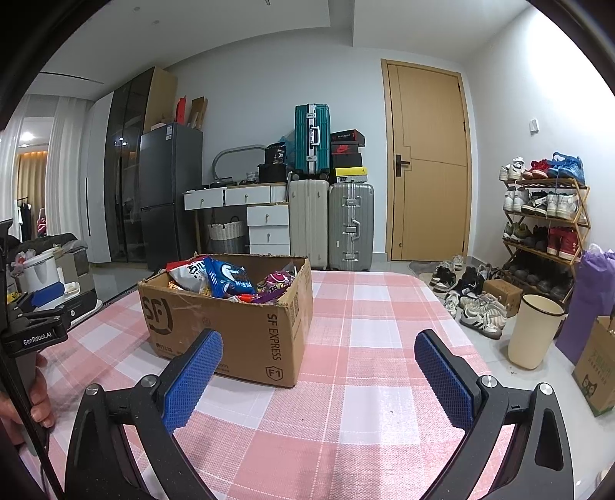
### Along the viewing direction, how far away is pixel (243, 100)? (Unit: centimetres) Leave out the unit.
209.5

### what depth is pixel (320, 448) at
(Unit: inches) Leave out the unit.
6.6

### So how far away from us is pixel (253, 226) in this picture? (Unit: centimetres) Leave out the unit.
205.0

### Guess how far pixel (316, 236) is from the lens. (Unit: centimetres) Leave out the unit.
199.7

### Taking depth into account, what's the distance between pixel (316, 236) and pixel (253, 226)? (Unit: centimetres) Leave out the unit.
58.2

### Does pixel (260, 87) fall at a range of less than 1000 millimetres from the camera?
no

